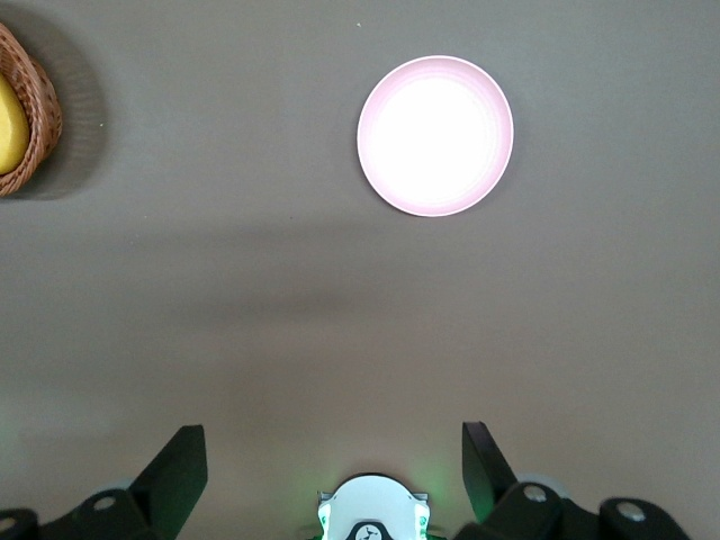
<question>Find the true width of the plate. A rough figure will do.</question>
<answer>Approximately 8 inches</answer>
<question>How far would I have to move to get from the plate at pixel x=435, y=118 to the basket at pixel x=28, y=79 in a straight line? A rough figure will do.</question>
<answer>Approximately 20 inches</answer>
